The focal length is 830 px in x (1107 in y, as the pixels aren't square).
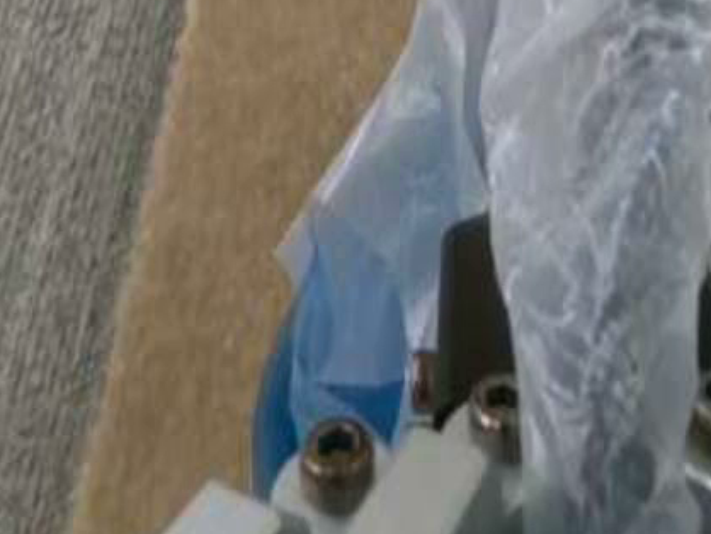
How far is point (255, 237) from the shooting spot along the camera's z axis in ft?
1.394

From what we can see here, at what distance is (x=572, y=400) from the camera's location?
0.101m

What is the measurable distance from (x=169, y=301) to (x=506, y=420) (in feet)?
1.076

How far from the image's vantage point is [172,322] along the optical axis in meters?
0.412

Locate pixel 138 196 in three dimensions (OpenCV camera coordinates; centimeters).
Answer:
(-10.5, -2.7, 43.3)

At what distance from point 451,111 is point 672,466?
0.077 meters

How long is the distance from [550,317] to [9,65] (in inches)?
16.03

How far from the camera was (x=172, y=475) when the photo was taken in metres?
0.393

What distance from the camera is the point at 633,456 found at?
0.324 ft

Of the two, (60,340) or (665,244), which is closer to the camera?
(665,244)

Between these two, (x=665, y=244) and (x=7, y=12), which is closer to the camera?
(x=665, y=244)

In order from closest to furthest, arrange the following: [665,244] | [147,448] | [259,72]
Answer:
[665,244] → [147,448] → [259,72]

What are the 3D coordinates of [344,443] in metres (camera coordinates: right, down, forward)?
(-0.001, 0.017, 0.107)

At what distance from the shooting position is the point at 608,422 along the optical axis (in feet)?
0.326

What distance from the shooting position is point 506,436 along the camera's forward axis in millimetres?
104

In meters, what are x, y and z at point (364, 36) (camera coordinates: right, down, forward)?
(0.007, -0.095, 0.458)

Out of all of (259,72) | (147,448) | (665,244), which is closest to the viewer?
(665,244)

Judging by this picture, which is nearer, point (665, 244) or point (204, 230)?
point (665, 244)

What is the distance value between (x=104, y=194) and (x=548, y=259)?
35.9 centimetres

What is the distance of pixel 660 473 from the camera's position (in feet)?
0.322

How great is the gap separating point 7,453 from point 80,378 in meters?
0.038

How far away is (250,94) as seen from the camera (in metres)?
0.446
